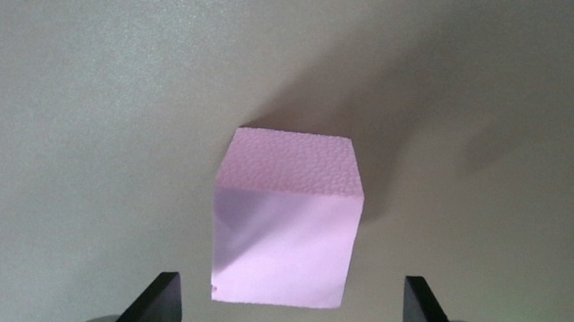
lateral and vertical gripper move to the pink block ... left 0.0 inches; up 1.7 inches
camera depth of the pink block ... 5.9 inches
